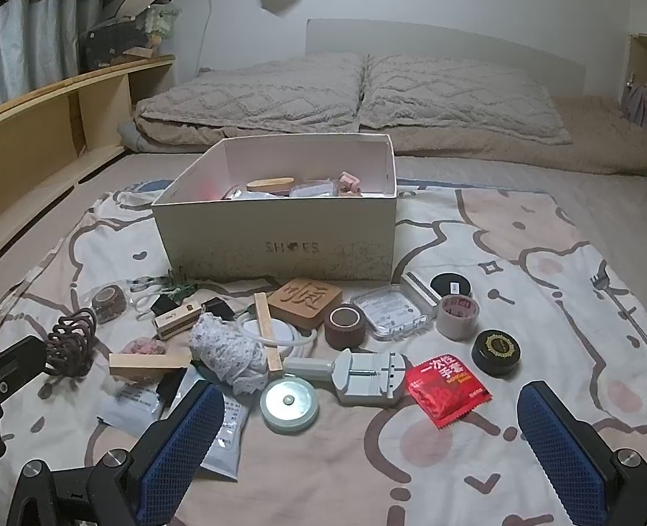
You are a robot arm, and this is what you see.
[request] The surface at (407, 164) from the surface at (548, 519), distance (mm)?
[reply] Best guess: 689 millimetres.
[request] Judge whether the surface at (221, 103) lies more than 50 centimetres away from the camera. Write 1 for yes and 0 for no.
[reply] 1
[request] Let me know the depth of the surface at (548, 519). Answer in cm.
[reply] It's about 13.7 centimetres away.
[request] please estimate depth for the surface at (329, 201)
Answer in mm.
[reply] The surface at (329, 201) sits about 318 millimetres away.
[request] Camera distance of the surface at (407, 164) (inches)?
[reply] 28.1 inches.
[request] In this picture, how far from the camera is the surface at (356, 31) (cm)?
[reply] Maybe 90.9 centimetres.
